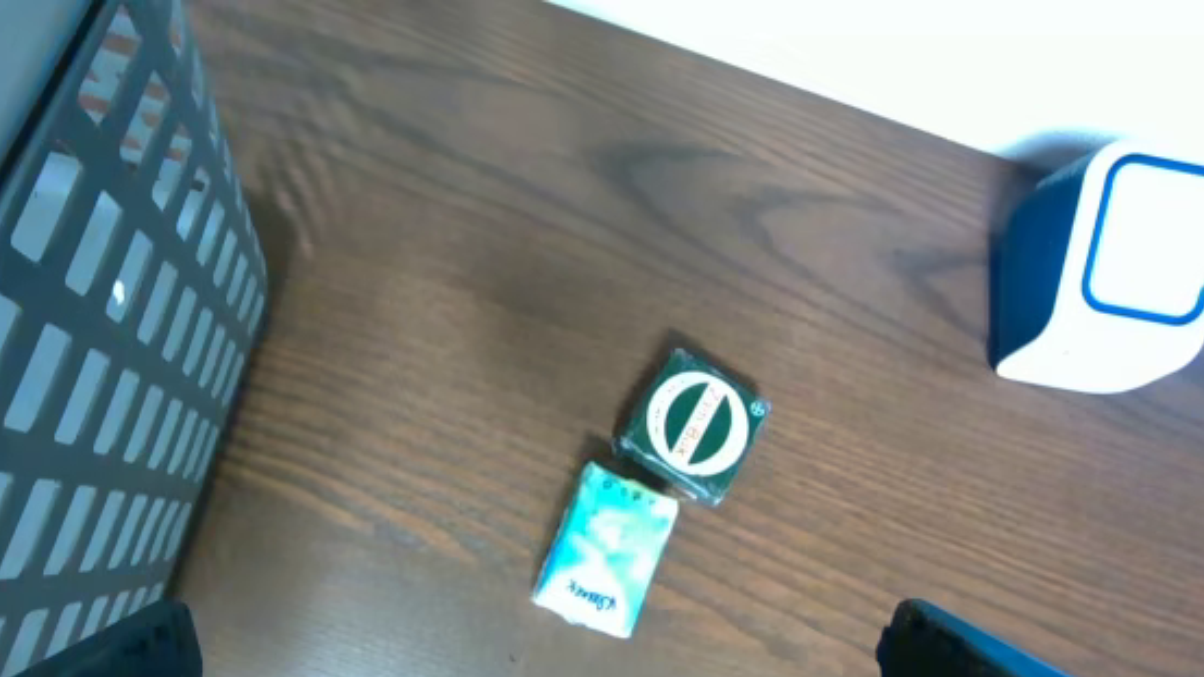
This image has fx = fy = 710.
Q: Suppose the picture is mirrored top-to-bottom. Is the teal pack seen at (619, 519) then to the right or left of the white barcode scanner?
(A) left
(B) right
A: (A) left
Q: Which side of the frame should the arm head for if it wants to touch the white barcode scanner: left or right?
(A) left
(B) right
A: (B) right
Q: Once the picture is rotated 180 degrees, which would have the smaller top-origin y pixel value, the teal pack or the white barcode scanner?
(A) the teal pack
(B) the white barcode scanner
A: (A) the teal pack
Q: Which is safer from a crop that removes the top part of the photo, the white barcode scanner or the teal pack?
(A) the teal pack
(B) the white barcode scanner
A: (A) the teal pack
